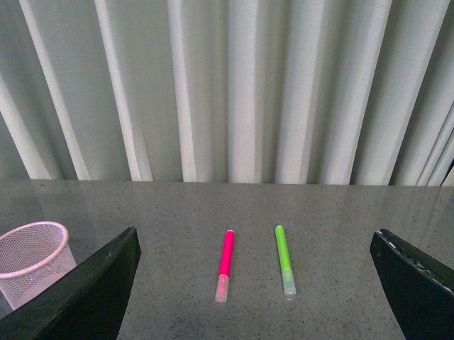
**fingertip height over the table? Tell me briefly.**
The tips are 0.265 meters up.

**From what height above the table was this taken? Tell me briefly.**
The camera is at 0.333 meters.

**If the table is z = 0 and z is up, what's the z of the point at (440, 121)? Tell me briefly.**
Its height is 0.157 meters.

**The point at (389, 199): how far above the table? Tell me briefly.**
It's 0.000 meters up.

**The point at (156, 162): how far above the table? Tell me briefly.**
Its height is 0.038 meters.

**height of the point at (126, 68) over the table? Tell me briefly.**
It's 0.256 meters up.

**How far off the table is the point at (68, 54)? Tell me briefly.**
Its height is 0.281 meters.

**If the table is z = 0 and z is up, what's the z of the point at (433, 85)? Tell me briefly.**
Its height is 0.221 meters.

